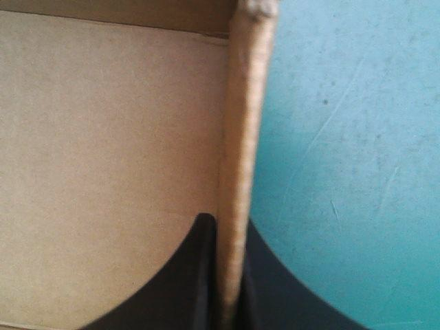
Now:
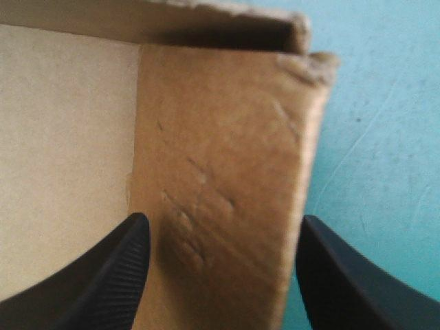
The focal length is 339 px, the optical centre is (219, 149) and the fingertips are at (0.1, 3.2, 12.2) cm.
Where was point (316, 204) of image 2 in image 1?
[286, 190]
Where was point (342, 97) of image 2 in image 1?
[308, 79]
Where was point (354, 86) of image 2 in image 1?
[320, 67]
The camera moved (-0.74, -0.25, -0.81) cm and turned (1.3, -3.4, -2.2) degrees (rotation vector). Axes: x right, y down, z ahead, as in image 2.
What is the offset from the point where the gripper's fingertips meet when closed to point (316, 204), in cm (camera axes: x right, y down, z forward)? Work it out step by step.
Same point in image 1: (286, 190)
Lens distortion: small
Without the rotation = (286, 190) rotated by (-1.3, 3.4, 2.2) degrees = (306, 201)
Parallax in x = 306 - 316 = -10 px
Pixels from centre = 306 - 219 = 87 px
Depth = (focal length * move right - pixels from centre * move ahead) / parallax = (339 * (-0.74) - 87 * (-0.81)) / (-10) = (-250.86 - (-70.47)) / (-10) = -180.39 / (-10) = 18.0 cm
Right of the camera = (x - centre x) * depth / focal length = (316 - 219) * 18.0 / 339 = 5.2 cm
Down from the camera = (y - centre y) * depth / focal length = (204 - 149) * 18.0 / 339 = 2.9 cm
Offset = (right, down, depth) - fingertips = (5.2, 2.9, 18.0) - (0.1, 3.2, 12.2) = (5.1, -0.3, 5.8) cm
Between the fingers? no
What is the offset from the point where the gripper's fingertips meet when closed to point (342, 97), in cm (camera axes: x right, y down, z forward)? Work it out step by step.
Same point in image 1: (308, 79)
Lens distortion: small, but there's too little parallax to triangulate reliably
Depth ~ 16.4 cm
Right of the camera = (x - centre x) * depth / focal length = (342 - 219) * 16.4 / 339 = 6.0 cm
Down from the camera = (y - centre y) * depth / focal length = (97 - 149) * 16.4 / 339 = -2.5 cm
Offset = (right, down, depth) - fingertips = (6.0, -2.5, 16.4) - (0.1, 3.2, 12.2) = (5.9, -5.7, 4.2) cm
Between the fingers? no
